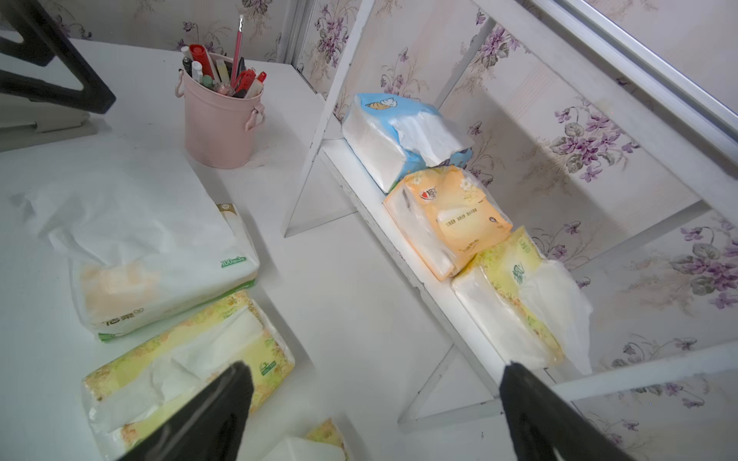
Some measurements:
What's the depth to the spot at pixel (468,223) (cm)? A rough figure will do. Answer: 27 centimeters
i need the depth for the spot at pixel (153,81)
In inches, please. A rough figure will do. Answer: 17 inches
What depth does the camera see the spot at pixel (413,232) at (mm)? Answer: 252 millimeters
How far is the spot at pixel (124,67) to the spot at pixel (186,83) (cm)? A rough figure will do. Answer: 21 centimeters
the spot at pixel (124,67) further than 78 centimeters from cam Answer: no
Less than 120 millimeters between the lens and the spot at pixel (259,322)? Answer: no
